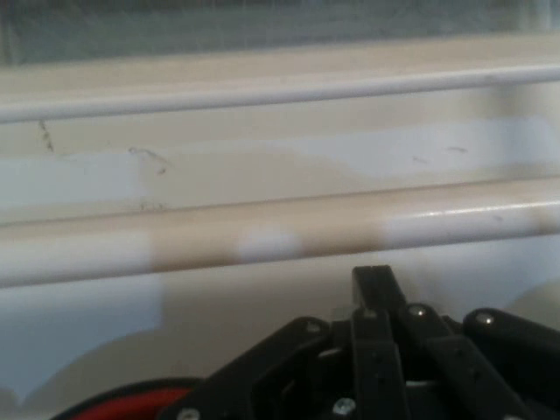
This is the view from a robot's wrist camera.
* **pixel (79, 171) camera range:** 31.3 cm
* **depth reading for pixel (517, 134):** 32.6 cm
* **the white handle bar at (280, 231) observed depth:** 15.6 cm
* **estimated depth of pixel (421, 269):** 27.9 cm
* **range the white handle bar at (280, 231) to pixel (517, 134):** 22.9 cm
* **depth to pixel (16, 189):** 30.6 cm
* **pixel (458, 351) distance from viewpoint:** 11.3 cm
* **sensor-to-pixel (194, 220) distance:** 15.8 cm
